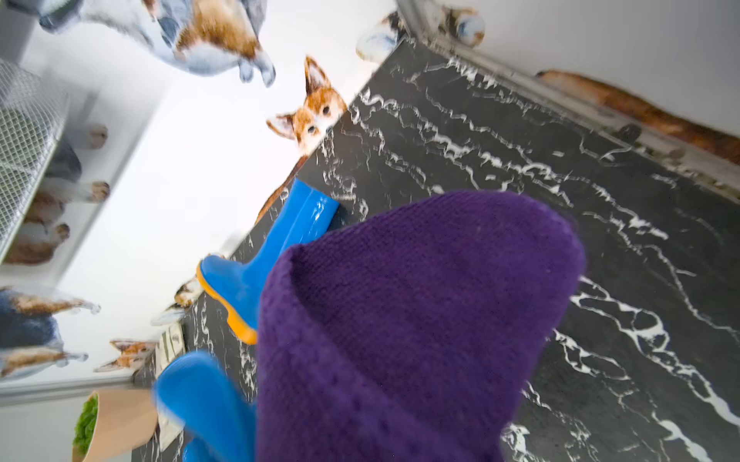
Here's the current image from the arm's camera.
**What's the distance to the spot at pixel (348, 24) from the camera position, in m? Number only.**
0.456

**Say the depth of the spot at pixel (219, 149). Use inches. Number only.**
19.6

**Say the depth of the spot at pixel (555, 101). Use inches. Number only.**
12.2

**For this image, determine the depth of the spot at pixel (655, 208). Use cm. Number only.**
23.2

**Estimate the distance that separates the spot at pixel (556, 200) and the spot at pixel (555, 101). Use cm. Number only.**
12.2

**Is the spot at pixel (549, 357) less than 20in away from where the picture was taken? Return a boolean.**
true

